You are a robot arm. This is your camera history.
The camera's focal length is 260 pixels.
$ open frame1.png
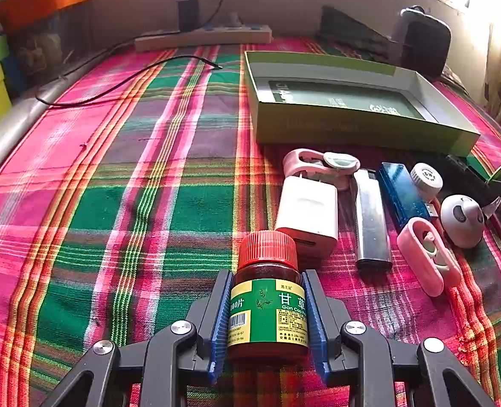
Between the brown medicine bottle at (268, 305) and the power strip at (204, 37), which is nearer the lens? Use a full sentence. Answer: Between the power strip at (204, 37) and the brown medicine bottle at (268, 305), the one closer to the camera is the brown medicine bottle.
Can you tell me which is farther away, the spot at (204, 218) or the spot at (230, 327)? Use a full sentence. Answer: Of the spot at (204, 218) and the spot at (230, 327), the one farther from the camera is the spot at (204, 218).
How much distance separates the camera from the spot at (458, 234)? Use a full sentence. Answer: The depth of the spot at (458, 234) is 13.9 cm.
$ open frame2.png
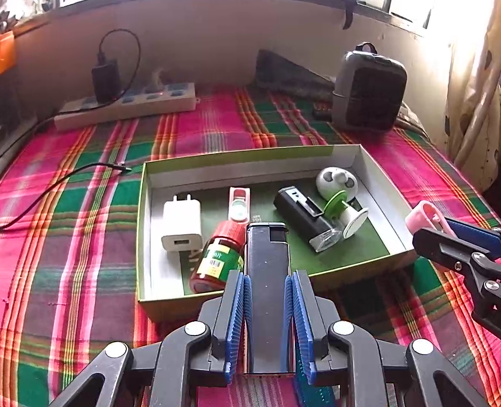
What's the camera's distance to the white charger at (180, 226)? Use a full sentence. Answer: From the look of it, the white charger at (180, 226) is 20.6 cm from the camera.
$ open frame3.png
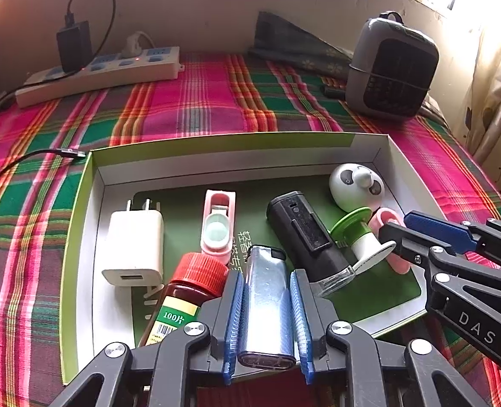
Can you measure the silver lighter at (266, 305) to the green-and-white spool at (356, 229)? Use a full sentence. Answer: Going straight from the silver lighter at (266, 305) to the green-and-white spool at (356, 229) covers 8.1 cm.
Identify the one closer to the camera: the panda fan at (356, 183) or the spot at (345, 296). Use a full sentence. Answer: Between the panda fan at (356, 183) and the spot at (345, 296), the lens is nearest to the spot at (345, 296).
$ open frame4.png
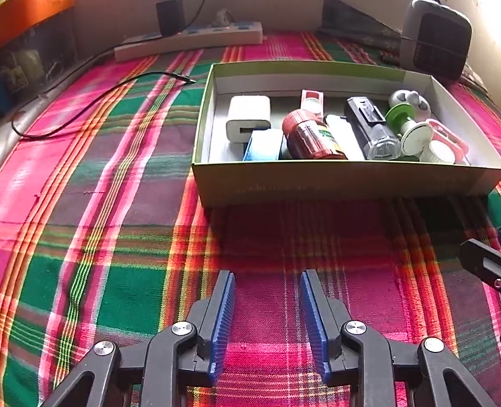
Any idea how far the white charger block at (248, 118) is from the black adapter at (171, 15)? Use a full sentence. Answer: Measured point to point, the white charger block at (248, 118) and the black adapter at (171, 15) are 32.5 cm apart.
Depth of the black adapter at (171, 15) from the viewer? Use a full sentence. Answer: The black adapter at (171, 15) lies at roughly 34.0 cm from the camera.
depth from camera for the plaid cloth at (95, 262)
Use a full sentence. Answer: The camera sees the plaid cloth at (95, 262) at a depth of 13.8 cm.
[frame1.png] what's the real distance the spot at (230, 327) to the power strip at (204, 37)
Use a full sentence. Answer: In the real scene, the spot at (230, 327) and the power strip at (204, 37) are separated by 47.9 cm, point to point.
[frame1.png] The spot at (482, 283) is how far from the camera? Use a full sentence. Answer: The depth of the spot at (482, 283) is 12.0 cm.
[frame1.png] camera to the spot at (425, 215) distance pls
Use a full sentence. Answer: From the look of it, the spot at (425, 215) is 14.2 cm from the camera.
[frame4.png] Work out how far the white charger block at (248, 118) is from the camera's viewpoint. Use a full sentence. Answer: The depth at the white charger block at (248, 118) is 18.1 cm.
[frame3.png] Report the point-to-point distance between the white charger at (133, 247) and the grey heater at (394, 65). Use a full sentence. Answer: The segment joining the white charger at (133, 247) and the grey heater at (394, 65) has a length of 32.0 cm.
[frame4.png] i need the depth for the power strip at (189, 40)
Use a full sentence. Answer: The distance from the camera to the power strip at (189, 40) is 36.1 cm.
